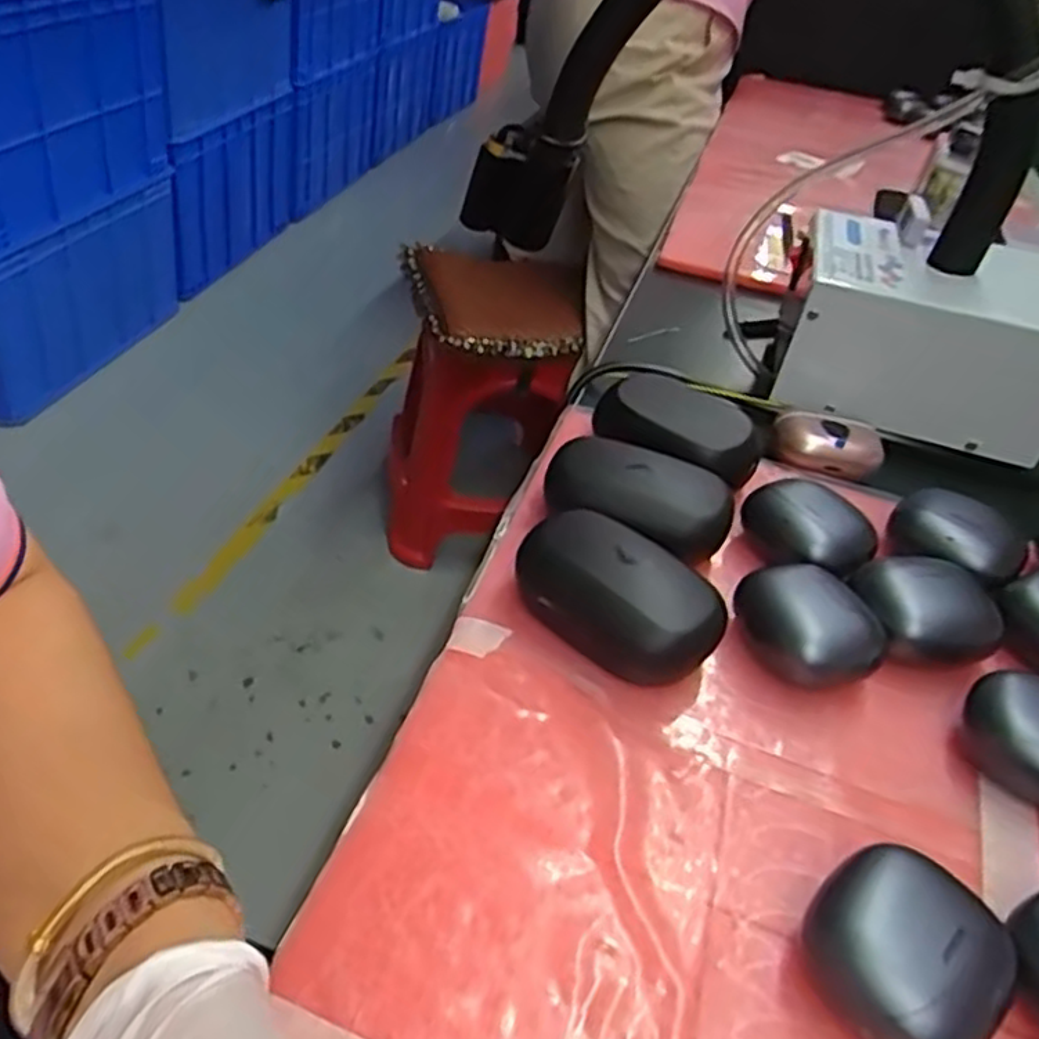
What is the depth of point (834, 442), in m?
0.475
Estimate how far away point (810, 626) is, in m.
0.336
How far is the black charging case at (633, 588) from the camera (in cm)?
35.5
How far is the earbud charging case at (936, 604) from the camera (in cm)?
36.5
